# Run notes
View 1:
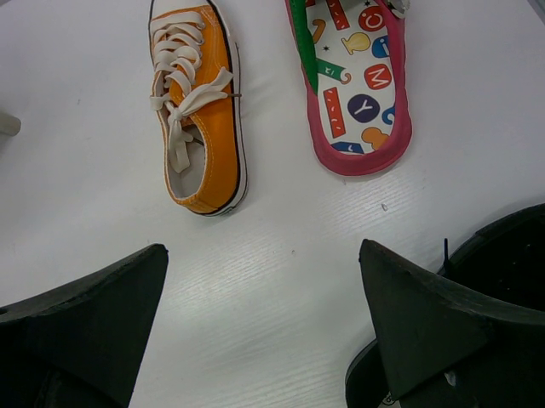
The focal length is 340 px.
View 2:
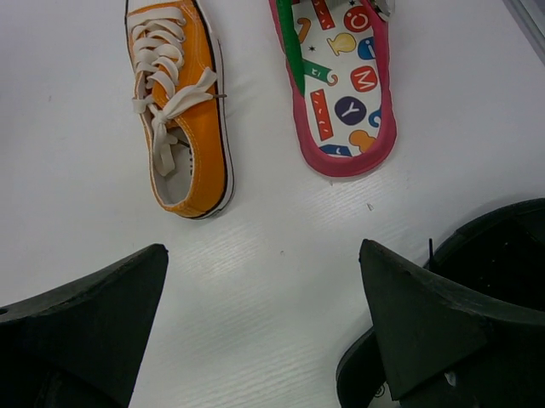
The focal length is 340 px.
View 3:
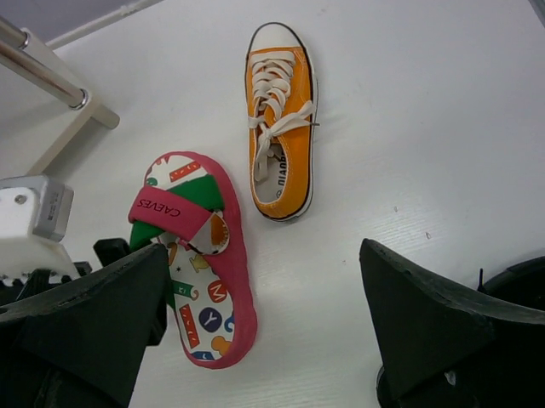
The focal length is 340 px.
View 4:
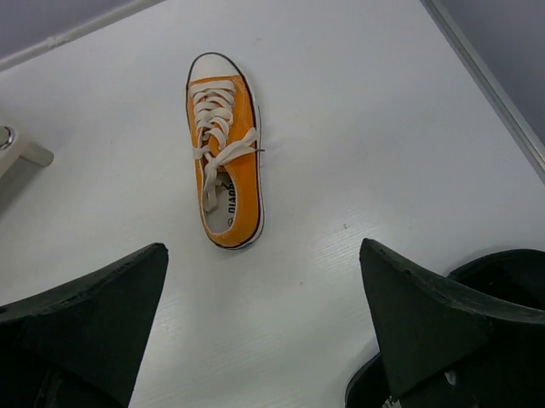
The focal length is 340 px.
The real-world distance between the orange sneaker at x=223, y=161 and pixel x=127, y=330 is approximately 24.8 centimetres.
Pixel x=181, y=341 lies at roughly 36.9 centimetres from the camera.
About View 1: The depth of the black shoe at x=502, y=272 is 24.1 centimetres.
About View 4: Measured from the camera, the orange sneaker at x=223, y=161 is 34.2 centimetres away.
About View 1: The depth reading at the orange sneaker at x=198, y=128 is 30.4 centimetres.
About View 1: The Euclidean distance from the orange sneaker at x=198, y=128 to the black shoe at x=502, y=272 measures 27.0 centimetres.
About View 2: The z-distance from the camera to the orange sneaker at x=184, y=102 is 27.4 centimetres.
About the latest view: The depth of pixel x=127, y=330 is 10.9 centimetres.
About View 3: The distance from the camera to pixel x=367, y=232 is 36.5 centimetres.
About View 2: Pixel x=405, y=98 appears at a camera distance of 31.1 centimetres.
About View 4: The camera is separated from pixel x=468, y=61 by 41.3 centimetres.
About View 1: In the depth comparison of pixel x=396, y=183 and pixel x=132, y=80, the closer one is pixel x=396, y=183.
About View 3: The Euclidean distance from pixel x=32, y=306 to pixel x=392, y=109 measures 39.0 centimetres.
